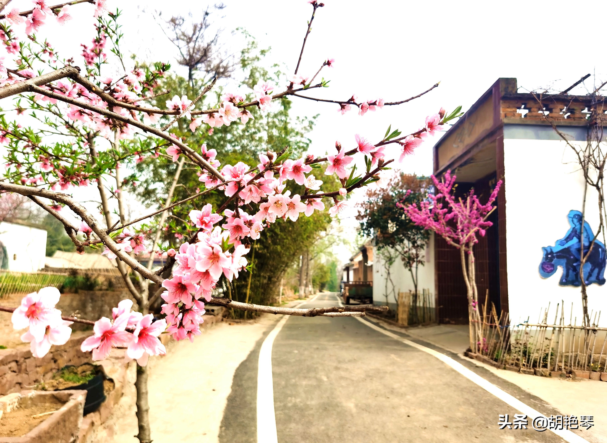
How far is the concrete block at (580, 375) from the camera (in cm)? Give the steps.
Edges: (571, 373), (589, 375)
Actual size ~ 27.0 cm
Size in the image = sqrt((589 - 571)**2 + (375 - 373)**2) = 18 px
Focal length ~ 380 px
Depth = focal length * actual size / size in the image = 380 * 27.0 / 18 = 570.0 cm
